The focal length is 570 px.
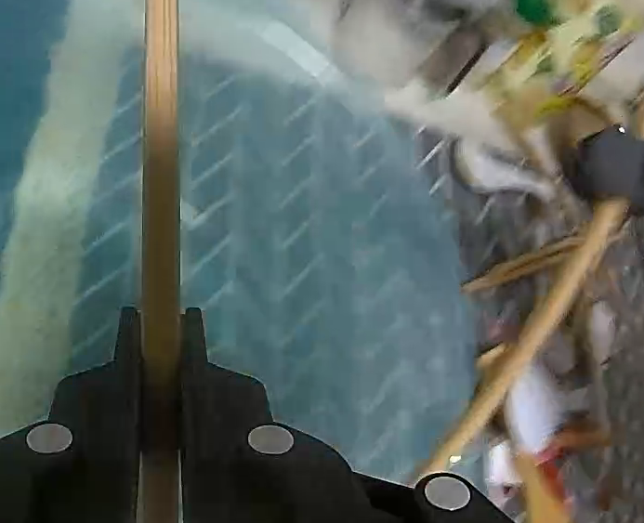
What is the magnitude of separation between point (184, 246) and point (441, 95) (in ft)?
0.921

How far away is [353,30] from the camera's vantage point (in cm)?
40.8

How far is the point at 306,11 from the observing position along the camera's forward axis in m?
0.427

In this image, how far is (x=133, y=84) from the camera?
30.3cm

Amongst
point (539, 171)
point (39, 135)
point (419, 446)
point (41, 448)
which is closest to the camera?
point (41, 448)

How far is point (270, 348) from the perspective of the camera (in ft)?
0.965

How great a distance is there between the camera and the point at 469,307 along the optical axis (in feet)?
1.239

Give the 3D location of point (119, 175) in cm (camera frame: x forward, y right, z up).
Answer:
(28.3, -10.5, 4.5)

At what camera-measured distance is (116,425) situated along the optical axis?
80 mm

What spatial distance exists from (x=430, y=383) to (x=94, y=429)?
0.924 feet

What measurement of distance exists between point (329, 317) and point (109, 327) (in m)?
0.121

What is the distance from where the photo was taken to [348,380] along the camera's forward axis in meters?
0.311

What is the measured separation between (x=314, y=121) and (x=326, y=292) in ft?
0.387

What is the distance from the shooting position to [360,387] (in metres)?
0.313

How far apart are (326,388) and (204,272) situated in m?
0.090

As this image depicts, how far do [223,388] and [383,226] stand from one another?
280mm

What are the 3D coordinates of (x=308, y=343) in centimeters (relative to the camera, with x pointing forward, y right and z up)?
(30.7, -0.6, -4.4)

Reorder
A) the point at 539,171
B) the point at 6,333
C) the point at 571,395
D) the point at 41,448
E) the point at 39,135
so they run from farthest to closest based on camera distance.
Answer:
1. the point at 539,171
2. the point at 571,395
3. the point at 39,135
4. the point at 6,333
5. the point at 41,448

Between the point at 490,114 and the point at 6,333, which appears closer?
the point at 6,333

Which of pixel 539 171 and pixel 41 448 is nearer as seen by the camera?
pixel 41 448

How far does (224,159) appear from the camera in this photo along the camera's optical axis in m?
0.323

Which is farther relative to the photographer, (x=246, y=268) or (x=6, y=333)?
(x=246, y=268)

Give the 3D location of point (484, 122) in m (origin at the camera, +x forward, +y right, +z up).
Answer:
(0.481, 0.147, 0.115)
